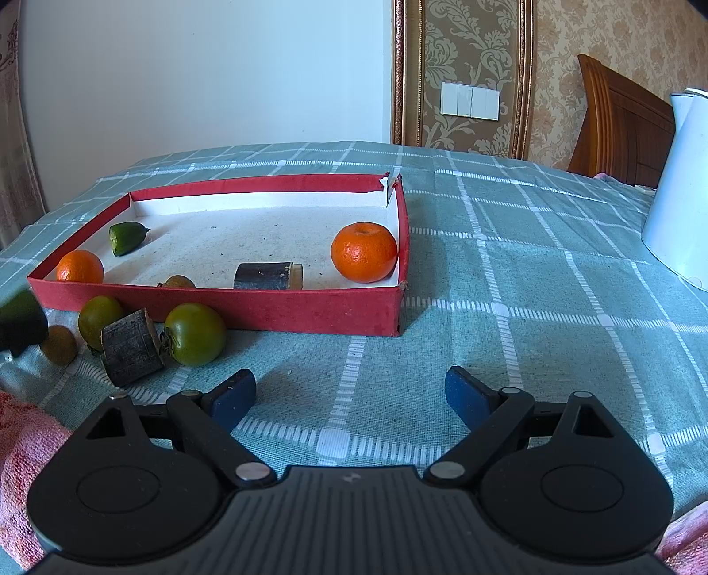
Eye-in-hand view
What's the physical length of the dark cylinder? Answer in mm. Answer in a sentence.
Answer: I'd put the dark cylinder at 40 mm.
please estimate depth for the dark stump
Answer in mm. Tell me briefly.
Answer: 142 mm from the camera.
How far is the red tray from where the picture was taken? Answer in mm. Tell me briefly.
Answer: Around 172 mm.
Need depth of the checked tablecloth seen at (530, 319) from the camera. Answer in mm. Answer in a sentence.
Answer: I'd estimate 198 mm.
